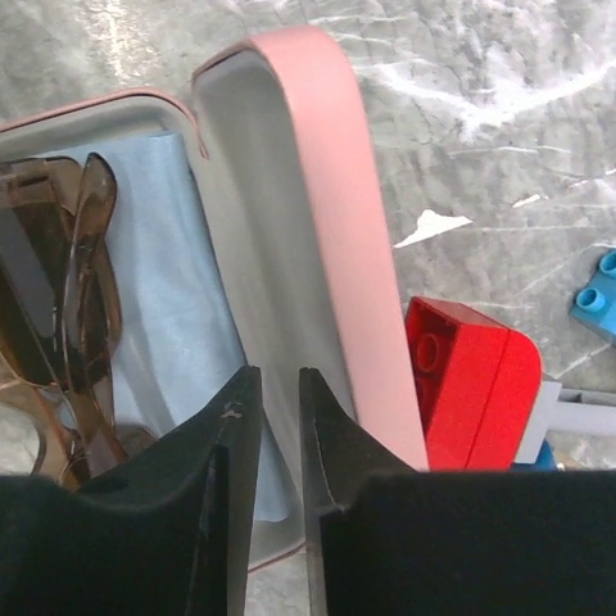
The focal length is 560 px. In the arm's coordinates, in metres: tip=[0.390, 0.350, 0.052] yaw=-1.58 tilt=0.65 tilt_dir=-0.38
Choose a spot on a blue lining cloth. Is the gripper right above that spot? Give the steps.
Blue lining cloth: pixel (173, 295)
Spot straight below the gripper: (263, 354)
Gap right in the image: about -0.024 m
Gap up in the image: about 0.015 m
Image right, in the arm's axes = (cos(yaw), sin(yaw)) = (cos(-1.58), sin(-1.58)) = (-0.009, -1.000)
Image up, in the arm's axes = (-sin(yaw), cos(yaw)) = (1.000, -0.009)
Move = gap right * image right + gap up * image up = -0.024 * (-0.009, -1.000) + 0.015 * (1.000, -0.009) = (0.015, 0.024) m
Goal = tip + move = (0.390, 0.350) + (0.015, 0.024) = (0.405, 0.374) m
Distance to move = sqrt(0.015^2 + 0.024^2) = 0.028 m
Lined up (within 0.02 m)? 0.028 >= 0.02, so no
